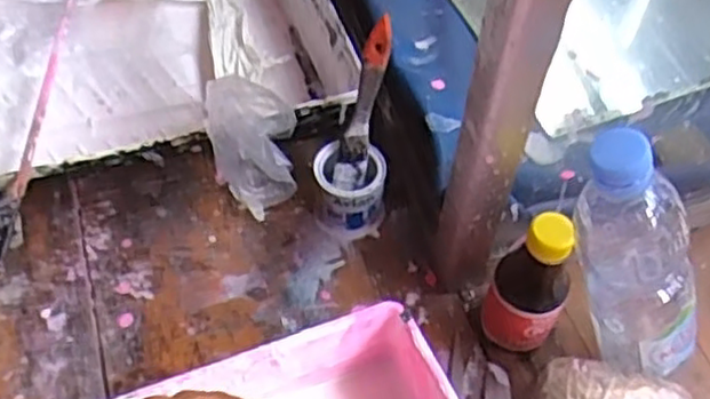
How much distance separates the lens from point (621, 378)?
52.9cm

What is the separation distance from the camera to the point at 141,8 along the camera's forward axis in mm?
774

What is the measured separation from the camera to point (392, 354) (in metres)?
0.58

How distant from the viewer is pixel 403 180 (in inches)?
26.50

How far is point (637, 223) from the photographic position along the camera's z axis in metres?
0.46

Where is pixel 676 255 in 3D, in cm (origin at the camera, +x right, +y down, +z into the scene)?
(19.6, 3.4, 49.4)

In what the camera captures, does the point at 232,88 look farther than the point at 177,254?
No

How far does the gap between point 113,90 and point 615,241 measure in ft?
1.48

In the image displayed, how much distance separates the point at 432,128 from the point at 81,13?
351mm

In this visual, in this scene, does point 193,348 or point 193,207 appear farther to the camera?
point 193,207

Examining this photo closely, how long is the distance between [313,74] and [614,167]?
0.39 metres

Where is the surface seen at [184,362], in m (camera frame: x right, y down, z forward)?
(-0.127, 0.122, 0.601)

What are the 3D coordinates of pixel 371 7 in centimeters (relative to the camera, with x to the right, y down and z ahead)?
(1.5, -17.7, 74.3)

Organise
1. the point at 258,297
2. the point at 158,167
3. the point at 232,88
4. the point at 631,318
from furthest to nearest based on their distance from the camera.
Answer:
the point at 158,167 > the point at 258,297 > the point at 232,88 > the point at 631,318

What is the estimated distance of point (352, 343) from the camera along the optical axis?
0.55m

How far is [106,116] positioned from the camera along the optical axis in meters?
0.69

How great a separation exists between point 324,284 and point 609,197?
0.857 feet

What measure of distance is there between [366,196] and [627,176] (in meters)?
0.24

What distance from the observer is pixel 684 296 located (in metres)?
0.52

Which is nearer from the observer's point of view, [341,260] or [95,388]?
[95,388]

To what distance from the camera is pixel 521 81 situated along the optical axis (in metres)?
0.45

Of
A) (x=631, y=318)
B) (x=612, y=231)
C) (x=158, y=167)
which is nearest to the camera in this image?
(x=612, y=231)

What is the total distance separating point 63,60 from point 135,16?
86 mm
